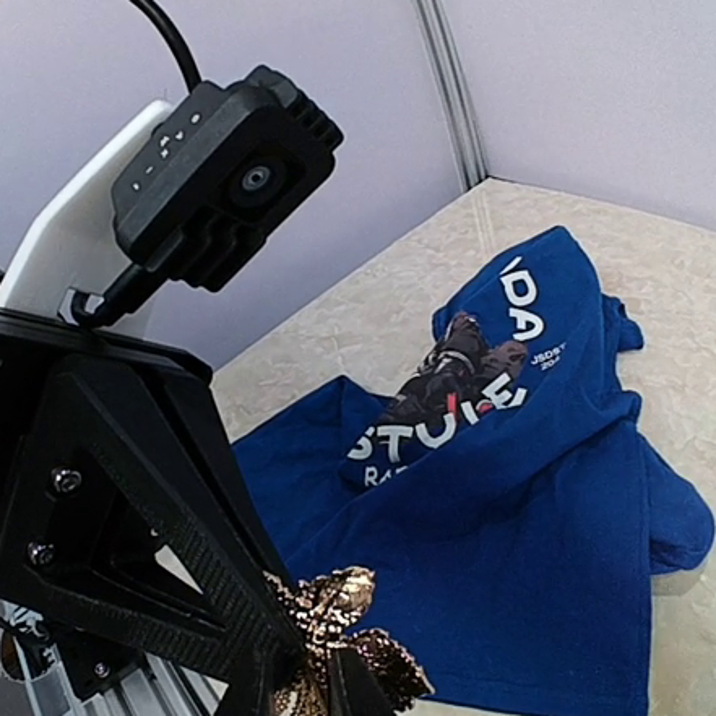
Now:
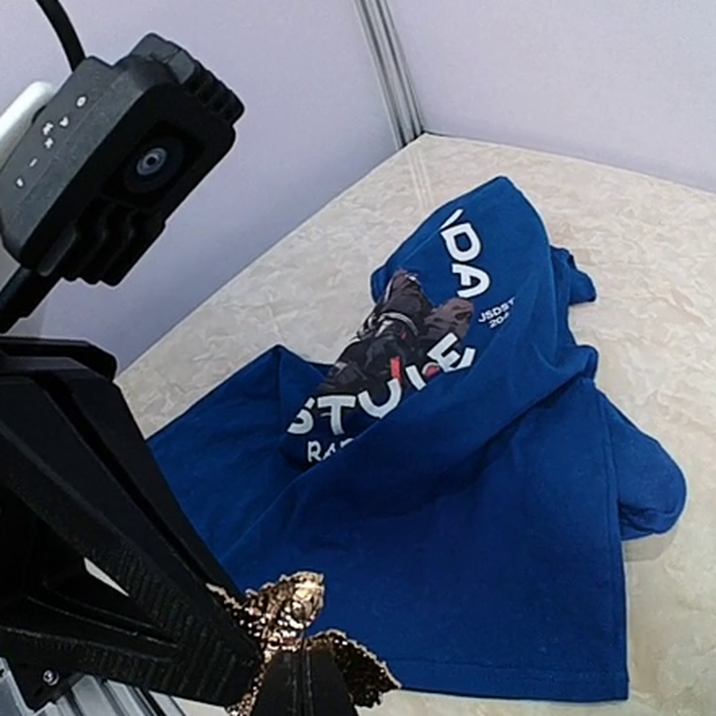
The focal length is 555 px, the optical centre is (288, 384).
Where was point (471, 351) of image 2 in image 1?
[523, 391]
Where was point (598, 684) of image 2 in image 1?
[619, 708]
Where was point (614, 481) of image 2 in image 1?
[647, 518]
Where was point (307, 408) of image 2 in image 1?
[367, 435]
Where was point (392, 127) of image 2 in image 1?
[457, 170]
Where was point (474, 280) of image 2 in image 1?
[529, 324]
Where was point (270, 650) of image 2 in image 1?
moved
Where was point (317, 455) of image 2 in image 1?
[373, 480]
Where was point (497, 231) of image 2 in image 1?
[553, 278]
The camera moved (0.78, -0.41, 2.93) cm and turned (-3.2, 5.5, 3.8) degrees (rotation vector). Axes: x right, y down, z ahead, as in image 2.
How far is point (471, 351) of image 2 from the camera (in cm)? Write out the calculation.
In image 1: (523, 391)
Lens distortion: too large to triangulate
Depth: about 38.3 cm
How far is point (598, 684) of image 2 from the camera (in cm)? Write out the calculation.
In image 1: (619, 708)
Lens distortion: too large to triangulate
Depth: about 24.0 cm
